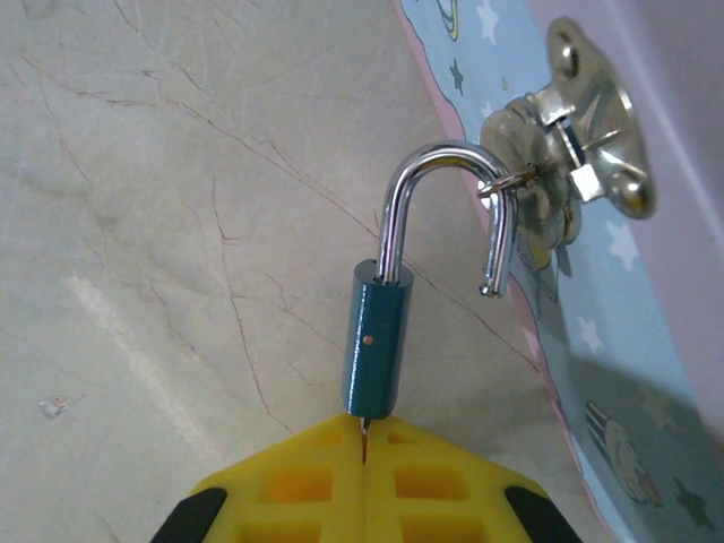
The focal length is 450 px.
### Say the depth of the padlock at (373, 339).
7.9 centimeters.

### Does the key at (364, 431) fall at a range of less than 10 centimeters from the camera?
Yes.

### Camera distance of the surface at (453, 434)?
10.7 centimeters.

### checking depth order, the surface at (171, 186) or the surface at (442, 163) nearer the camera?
The surface at (442, 163).

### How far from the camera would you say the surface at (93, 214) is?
11.5 centimeters.

